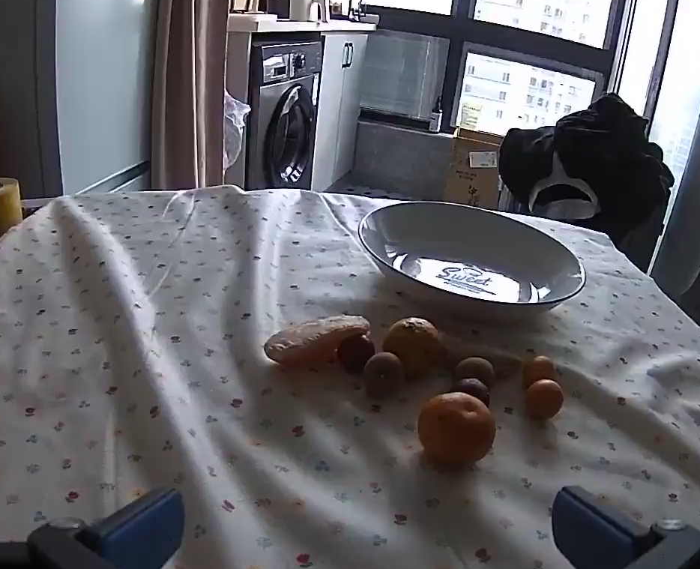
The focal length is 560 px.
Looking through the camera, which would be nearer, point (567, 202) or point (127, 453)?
point (127, 453)

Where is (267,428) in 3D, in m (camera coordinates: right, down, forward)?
(-0.048, 0.082, 0.309)

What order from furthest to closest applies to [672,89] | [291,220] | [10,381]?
1. [672,89]
2. [291,220]
3. [10,381]

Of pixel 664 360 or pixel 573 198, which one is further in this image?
pixel 573 198

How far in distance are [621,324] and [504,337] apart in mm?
135

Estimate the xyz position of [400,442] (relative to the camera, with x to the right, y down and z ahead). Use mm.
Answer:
(29, 90, 308)

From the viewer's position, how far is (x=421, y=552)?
0.242m

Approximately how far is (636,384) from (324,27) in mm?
2015

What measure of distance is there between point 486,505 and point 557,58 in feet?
9.261

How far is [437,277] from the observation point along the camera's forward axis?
49.3cm

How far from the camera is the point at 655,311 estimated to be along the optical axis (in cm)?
50.3

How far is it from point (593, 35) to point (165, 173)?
2281mm

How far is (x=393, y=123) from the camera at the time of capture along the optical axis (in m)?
2.954

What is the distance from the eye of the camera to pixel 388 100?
296.7 centimetres

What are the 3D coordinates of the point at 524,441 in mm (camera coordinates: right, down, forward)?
(107, 95, 321)

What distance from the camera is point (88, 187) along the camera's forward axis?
1080 millimetres

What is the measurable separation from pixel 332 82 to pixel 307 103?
34.4cm

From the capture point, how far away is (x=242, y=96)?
168.0 cm

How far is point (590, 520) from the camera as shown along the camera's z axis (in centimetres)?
10.6

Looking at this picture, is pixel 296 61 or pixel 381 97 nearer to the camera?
pixel 296 61

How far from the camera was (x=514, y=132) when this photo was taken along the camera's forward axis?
53.24 inches

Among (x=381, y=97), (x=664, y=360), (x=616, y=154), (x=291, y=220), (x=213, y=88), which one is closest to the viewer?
(x=664, y=360)

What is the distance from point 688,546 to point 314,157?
2.425 m
